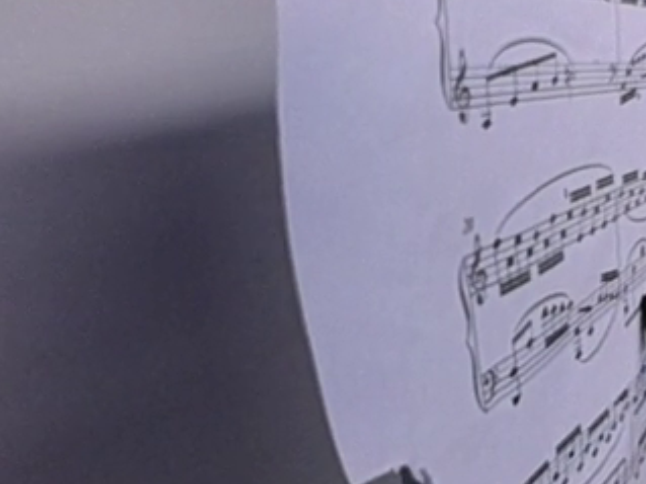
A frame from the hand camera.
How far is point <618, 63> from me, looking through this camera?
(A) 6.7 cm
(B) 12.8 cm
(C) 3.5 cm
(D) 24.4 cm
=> (B) 12.8 cm
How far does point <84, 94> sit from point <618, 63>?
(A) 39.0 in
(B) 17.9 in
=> (B) 17.9 in
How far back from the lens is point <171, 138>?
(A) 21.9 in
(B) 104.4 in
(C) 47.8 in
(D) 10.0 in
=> (A) 21.9 in
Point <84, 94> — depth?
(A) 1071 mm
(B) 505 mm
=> (B) 505 mm
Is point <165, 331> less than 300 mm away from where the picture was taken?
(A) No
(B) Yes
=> (A) No
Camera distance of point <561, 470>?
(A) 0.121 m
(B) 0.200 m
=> (A) 0.121 m
